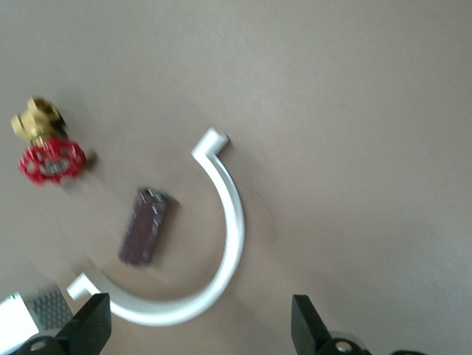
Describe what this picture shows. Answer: A view from above a plain greyish-beige surface shows a brass valve with a red wheel, a small dark brown block and a curved silver handle, with black gripper jaws at the bottom edge.
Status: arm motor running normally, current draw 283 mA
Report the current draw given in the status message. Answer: 283 mA
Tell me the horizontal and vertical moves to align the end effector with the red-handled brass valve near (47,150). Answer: left by 12.9 cm; up by 9.0 cm
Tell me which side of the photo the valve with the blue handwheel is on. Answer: Left side, but its handwheel is red.
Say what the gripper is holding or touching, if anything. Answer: Apparently nothing between its jaws.
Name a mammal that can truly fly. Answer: Bats are mammals that can truly fly.
